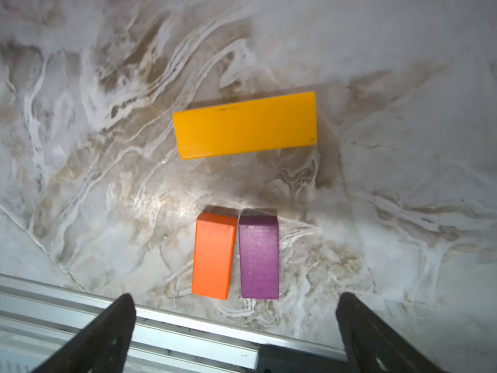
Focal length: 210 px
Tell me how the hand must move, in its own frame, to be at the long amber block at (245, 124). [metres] right 0.004 metres, then up 0.061 metres, then forward 0.071 metres
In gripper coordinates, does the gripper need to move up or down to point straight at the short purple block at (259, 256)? down
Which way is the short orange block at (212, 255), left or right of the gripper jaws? left
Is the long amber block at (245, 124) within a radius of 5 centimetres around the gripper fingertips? no
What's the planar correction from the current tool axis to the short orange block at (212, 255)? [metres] left 0.020 metres, then down 0.026 metres
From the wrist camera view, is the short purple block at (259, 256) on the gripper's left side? no
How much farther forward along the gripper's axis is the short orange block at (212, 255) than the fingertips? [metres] roughly 0.056 metres
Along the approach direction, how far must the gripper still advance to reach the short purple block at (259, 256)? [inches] roughly 2.1 inches
